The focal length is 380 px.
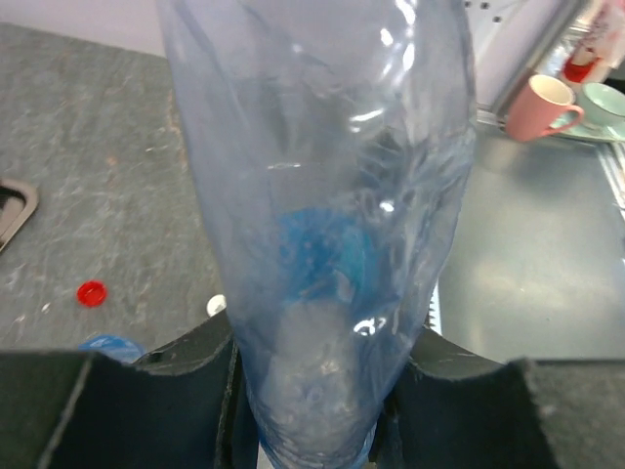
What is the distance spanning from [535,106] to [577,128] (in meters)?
0.157

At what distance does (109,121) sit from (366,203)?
0.655 meters

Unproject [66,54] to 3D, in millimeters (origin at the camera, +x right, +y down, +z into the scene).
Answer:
(-444, -321, 669)

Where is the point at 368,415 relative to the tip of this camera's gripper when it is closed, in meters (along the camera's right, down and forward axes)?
(0.012, 0.018, -0.071)

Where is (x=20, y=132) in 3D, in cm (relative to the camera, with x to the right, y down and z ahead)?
(-44.3, -15.4, 56.3)

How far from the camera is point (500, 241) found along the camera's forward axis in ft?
1.996

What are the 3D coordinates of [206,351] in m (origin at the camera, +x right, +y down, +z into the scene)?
(-0.023, 0.024, 0.080)

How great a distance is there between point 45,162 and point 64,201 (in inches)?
3.13

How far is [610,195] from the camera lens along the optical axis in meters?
0.718

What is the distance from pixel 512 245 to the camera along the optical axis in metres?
0.608

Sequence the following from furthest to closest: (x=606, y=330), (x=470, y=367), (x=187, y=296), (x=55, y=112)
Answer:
(x=55, y=112), (x=606, y=330), (x=187, y=296), (x=470, y=367)

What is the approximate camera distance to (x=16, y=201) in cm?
49.9

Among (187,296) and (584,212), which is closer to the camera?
(187,296)

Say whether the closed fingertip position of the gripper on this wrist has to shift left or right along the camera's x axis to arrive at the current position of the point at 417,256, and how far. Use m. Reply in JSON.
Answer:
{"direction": "right", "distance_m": 0.021}

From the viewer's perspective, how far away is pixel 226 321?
98 mm

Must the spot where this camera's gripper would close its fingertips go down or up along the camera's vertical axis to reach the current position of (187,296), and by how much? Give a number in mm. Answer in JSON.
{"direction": "down", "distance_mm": 57}

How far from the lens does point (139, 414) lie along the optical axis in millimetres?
44

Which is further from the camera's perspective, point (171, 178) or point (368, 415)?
point (171, 178)

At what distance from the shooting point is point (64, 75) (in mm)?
640

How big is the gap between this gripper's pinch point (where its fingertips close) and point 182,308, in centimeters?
36.4

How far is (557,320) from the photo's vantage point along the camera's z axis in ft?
1.798

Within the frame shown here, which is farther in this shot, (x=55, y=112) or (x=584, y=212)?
(x=584, y=212)

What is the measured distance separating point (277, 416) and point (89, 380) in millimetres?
49

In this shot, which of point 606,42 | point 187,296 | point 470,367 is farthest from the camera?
point 606,42

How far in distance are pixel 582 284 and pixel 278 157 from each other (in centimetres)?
67.4

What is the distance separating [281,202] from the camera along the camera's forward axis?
0.072 m

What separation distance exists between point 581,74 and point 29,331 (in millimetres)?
1107
